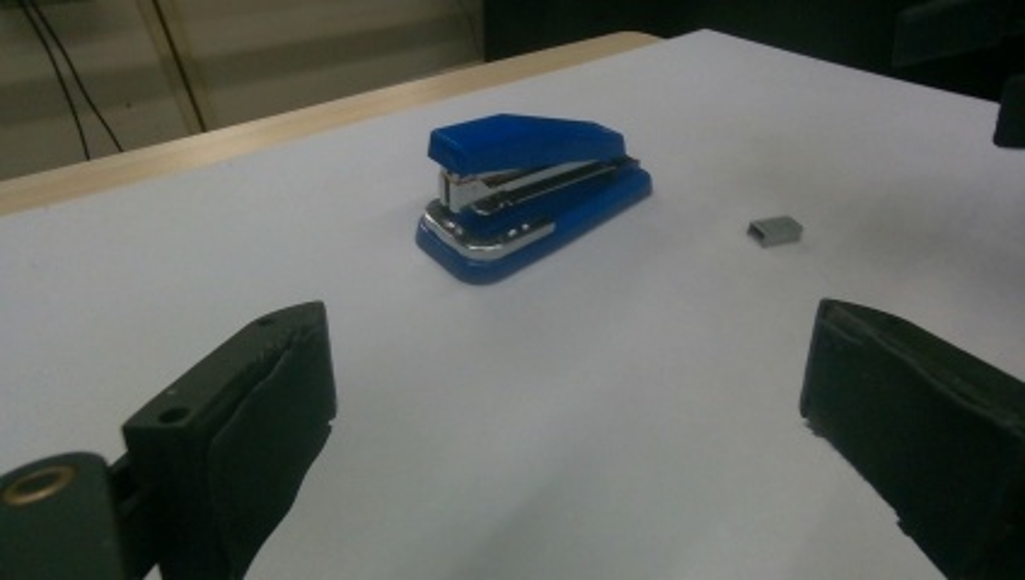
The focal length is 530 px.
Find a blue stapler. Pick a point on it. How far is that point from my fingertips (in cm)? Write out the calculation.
Where the fingertips would meet: pixel (557, 325), depth ≈ 11.4 cm
Blue stapler: pixel (542, 175), depth ≈ 25.8 cm
Ahead = object depth - fingertip depth = 25.8 - 11.4 = 14.4 cm
Right of the fingertips ≈ 0.5 cm
Down from the fingertips ≈ -6.4 cm
Total distance = √(ahead² + right² + down²) = √(14.4² + 0.5² + (-6.4)²) = 15.8 cm
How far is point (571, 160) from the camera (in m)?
0.258
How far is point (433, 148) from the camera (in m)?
0.222
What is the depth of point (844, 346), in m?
0.078
